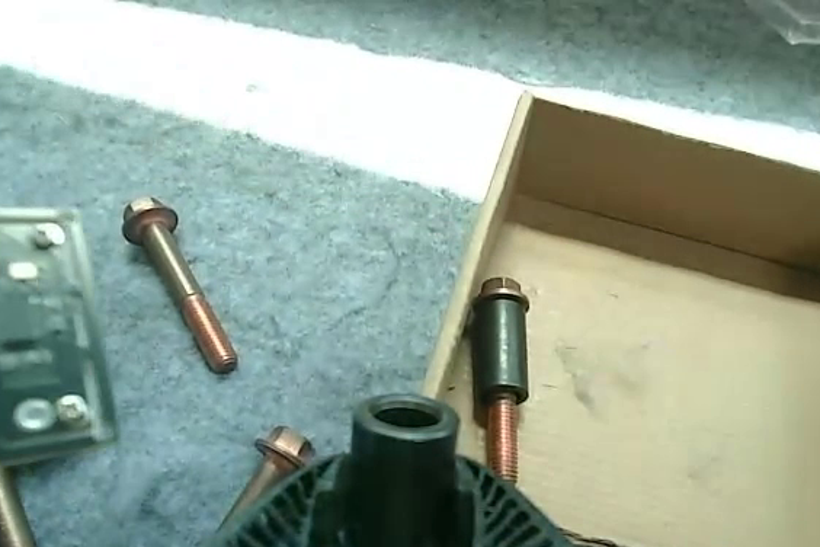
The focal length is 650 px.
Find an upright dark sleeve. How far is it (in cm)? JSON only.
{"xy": [404, 531], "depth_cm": 11.4}
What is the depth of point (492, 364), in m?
0.221
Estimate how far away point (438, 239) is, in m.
0.266
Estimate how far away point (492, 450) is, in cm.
21.4
